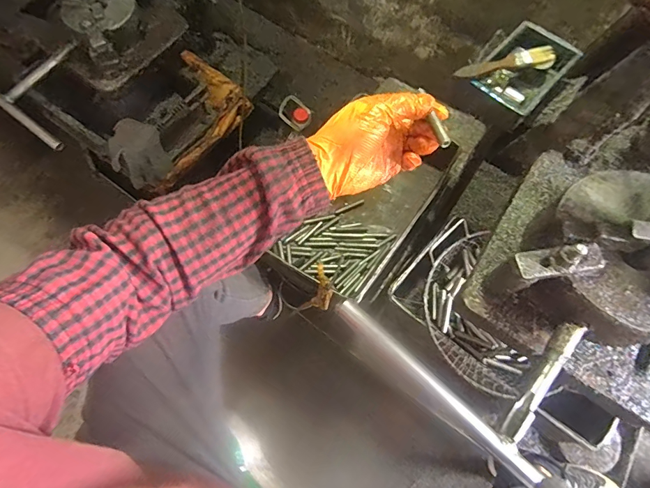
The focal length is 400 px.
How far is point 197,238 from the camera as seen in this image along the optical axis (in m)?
0.369

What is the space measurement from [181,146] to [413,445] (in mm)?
1195

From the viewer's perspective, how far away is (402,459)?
130.0cm

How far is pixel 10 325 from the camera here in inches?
9.88

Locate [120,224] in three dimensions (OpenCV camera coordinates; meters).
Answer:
(-0.189, -0.018, 0.366)

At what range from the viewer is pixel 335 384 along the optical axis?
1378mm

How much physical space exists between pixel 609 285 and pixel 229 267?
403mm

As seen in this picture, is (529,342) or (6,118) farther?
(6,118)

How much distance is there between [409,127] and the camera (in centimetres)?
42.6

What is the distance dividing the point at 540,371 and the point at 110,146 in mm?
976

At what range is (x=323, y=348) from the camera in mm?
1393

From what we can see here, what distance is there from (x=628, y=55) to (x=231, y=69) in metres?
1.155

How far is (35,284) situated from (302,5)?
1855mm

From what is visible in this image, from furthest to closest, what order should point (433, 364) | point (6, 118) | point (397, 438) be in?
point (6, 118), point (397, 438), point (433, 364)

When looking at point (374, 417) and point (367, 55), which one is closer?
point (374, 417)

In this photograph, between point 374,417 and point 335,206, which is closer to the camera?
point 335,206

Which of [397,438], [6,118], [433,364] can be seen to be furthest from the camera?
[6,118]

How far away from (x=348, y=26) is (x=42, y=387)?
180.6 cm

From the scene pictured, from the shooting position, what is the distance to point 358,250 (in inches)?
35.12

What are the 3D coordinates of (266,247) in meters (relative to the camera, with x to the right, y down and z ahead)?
(-0.060, 0.003, 0.401)

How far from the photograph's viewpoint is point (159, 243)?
359 millimetres

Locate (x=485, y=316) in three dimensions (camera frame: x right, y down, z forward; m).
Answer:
(0.196, 0.089, 0.484)

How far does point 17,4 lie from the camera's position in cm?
123.1
